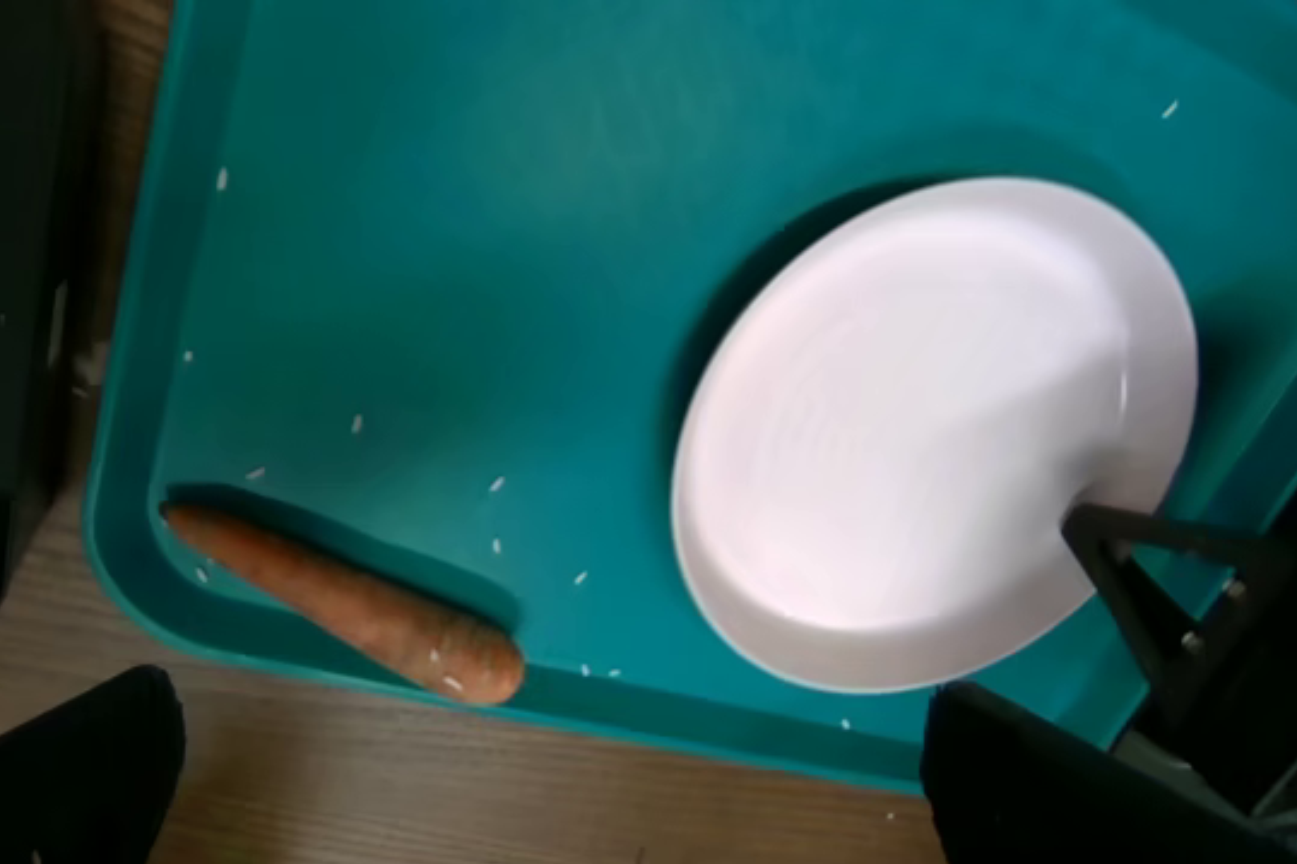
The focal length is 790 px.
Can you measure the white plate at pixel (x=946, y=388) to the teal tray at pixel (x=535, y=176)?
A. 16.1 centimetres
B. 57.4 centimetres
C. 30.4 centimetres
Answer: A
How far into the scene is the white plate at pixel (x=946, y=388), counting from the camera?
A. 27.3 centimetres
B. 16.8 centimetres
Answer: A
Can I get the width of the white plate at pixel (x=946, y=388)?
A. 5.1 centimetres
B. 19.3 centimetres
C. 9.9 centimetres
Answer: B
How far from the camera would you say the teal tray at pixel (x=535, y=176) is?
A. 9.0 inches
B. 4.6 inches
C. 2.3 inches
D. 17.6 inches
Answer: A
